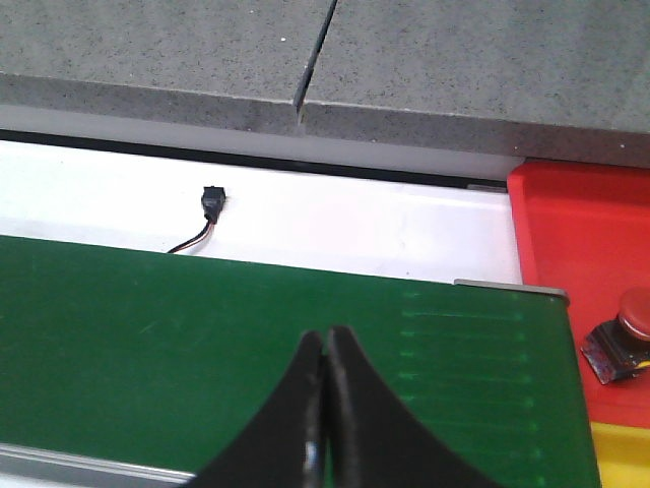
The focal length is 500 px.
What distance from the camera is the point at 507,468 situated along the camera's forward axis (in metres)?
0.280

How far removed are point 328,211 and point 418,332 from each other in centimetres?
19.9

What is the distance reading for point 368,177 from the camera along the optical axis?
1.761 feet

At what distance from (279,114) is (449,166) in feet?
0.593

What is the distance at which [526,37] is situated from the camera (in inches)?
21.24

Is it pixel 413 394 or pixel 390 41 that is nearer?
pixel 413 394

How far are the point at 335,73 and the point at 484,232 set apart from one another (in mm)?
213

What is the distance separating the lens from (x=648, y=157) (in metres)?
0.448

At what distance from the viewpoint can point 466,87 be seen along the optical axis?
1.564 feet

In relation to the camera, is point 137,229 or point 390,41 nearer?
point 137,229

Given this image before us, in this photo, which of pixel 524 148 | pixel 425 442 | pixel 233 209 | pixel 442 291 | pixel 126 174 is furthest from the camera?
pixel 126 174

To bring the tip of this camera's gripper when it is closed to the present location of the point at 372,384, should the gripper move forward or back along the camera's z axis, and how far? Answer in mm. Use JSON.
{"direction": "back", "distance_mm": 29}

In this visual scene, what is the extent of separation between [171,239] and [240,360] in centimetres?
19.6

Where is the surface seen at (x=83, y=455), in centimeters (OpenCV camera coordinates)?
(-13.5, 12.7, 28.7)

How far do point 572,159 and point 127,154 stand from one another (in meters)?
0.458

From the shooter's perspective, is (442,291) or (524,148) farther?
(524,148)

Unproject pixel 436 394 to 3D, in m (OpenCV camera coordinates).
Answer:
(0.070, 0.099, 0.307)

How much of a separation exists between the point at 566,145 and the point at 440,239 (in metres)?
0.138

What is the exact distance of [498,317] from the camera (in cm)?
34.1

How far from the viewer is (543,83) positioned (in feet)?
1.576

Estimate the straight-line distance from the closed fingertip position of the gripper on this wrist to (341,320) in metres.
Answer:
0.225

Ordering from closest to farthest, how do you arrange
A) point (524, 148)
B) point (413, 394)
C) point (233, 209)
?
point (413, 394)
point (524, 148)
point (233, 209)

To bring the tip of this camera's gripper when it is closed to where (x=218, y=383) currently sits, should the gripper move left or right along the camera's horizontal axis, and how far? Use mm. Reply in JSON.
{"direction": "left", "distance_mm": 67}

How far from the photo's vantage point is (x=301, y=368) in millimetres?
93

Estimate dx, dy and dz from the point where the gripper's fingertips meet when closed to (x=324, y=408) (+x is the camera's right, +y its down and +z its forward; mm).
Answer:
(-3, 0, -26)

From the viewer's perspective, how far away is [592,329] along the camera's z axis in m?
0.378

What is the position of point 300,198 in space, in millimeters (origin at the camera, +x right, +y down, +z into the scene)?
(-22, -35, 515)
